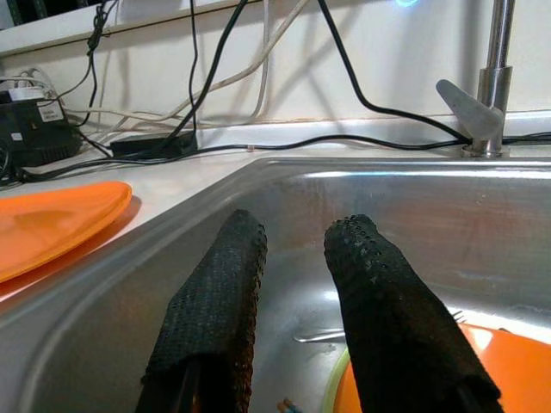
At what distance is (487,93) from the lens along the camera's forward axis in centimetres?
34.4

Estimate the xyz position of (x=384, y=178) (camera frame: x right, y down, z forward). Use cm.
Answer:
(12.0, -2.7, 37.4)

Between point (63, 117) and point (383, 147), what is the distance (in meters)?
0.583

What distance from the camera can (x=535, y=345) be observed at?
32.2cm

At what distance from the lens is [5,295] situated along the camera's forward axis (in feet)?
0.675

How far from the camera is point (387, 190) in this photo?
37.5 centimetres

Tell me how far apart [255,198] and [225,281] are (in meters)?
0.304

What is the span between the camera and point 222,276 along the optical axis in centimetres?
6.9

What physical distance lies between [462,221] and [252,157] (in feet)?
0.905

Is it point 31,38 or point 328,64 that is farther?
point 31,38

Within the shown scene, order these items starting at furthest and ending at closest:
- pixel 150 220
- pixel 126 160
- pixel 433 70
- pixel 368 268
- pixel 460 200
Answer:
pixel 126 160
pixel 433 70
pixel 460 200
pixel 150 220
pixel 368 268

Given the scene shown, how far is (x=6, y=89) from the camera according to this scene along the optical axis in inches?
26.42

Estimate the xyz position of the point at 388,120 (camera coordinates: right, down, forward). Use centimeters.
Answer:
(15.0, -10.9, 44.9)

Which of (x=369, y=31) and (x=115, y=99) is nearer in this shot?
(x=369, y=31)

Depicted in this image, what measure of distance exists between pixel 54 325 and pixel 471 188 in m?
0.361

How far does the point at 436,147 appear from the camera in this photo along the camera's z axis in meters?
0.414

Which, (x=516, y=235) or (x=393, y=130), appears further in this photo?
(x=393, y=130)

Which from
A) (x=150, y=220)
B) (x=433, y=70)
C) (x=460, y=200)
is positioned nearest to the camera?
(x=150, y=220)

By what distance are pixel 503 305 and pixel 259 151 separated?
1.166 feet

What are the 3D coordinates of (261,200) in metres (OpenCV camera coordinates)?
(-0.014, -0.004, 0.375)

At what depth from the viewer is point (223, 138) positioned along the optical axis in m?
0.558

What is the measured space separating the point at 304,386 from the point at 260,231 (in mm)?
296

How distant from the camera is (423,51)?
411 millimetres
